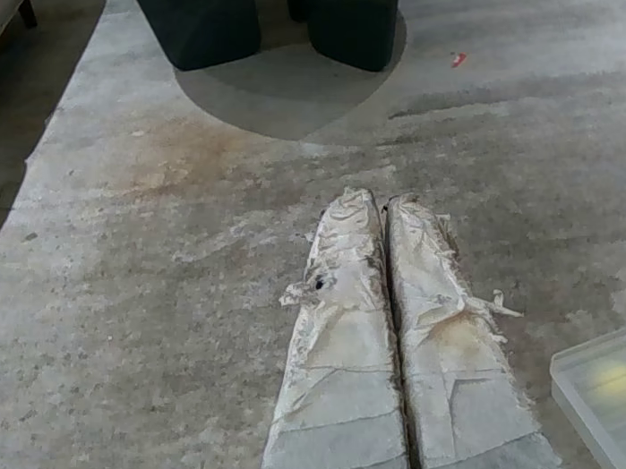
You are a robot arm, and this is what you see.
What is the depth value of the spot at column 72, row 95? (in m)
1.48 metres
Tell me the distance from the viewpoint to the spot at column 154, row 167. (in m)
1.22 metres
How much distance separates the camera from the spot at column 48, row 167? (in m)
1.27 metres
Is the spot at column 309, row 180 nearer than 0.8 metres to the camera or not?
No
